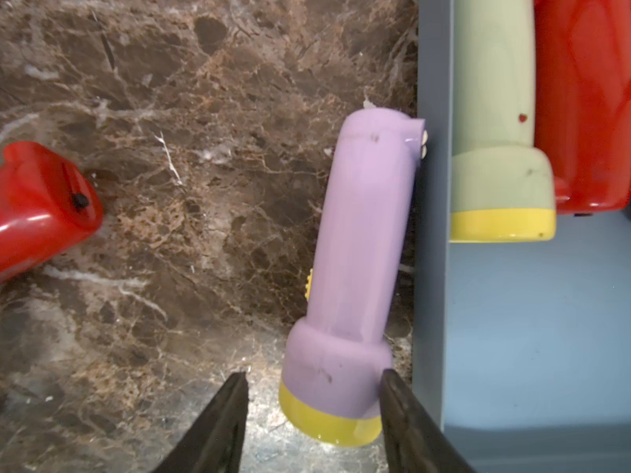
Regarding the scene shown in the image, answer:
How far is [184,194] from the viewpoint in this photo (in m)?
0.131

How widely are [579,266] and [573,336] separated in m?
0.036

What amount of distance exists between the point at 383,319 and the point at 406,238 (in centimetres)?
5.1

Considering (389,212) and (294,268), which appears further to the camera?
(294,268)

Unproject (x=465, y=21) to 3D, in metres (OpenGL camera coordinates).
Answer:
(0.061, 0.081, -0.108)

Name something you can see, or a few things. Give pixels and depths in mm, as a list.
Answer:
- slate-blue storage box (431, 245): 113 mm
- lilac flashlight (362, 253): 104 mm

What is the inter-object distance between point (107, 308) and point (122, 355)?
0.075ft

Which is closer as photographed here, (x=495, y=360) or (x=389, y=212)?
(x=389, y=212)

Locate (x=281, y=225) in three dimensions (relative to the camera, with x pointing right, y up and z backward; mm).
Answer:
(-17, 5, -136)

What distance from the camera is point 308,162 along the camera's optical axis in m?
0.136

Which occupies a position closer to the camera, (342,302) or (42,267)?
(342,302)

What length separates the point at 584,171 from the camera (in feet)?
0.363

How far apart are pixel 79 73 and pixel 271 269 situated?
127mm

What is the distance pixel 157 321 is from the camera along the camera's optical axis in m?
0.131

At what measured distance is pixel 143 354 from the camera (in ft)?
0.430

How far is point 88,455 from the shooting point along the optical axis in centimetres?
13.0

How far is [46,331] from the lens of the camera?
0.417 ft

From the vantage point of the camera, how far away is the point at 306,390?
0.098 meters
